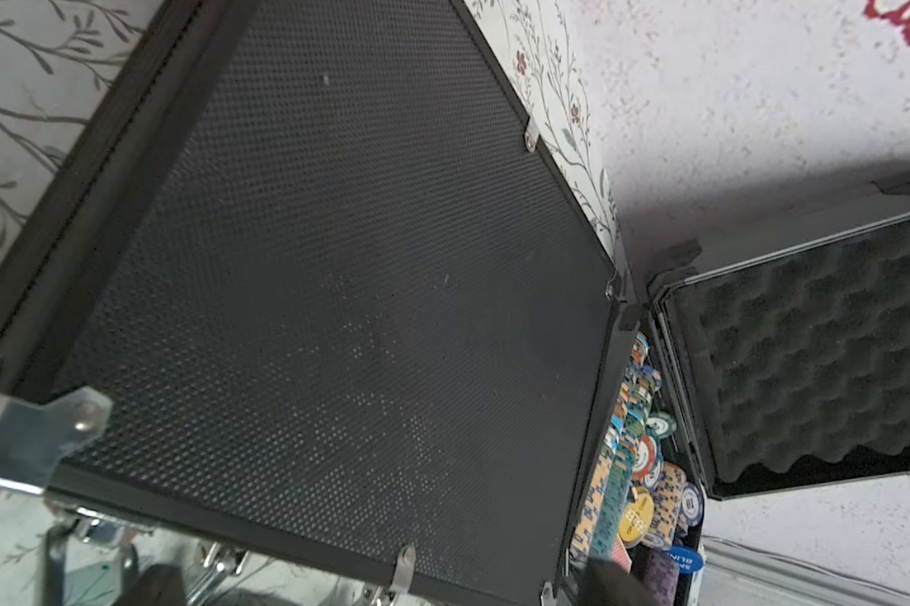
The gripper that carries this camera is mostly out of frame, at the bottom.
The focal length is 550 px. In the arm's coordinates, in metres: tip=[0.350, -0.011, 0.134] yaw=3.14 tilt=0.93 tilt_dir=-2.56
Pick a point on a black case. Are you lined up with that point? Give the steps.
Black case: pixel (310, 261)
Going straight down, the gripper lands at: (181, 479)
Error right in the image ≈ 0.044 m
Error up in the image ≈ 0.054 m
Image right, in the arm's axes = (cos(yaw), sin(yaw)) = (cos(3.14), sin(3.14)) = (-1.000, 0.002)
Image up, in the arm's axes = (-sin(yaw), cos(yaw)) = (-0.002, -1.000)
Move = error right · image right + error up · image up = 0.044 · (-1.000, 0.002) + 0.054 · (-0.002, -1.000) = (-0.044, -0.054) m
Goal = tip + move = (0.350, -0.011) + (-0.044, -0.054) = (0.306, -0.065) m
Length of the move = √((-0.044)² + (-0.054)²) = 0.070 m
Lined up (within 0.02 m)? 0.070 ≥ 0.02, so no
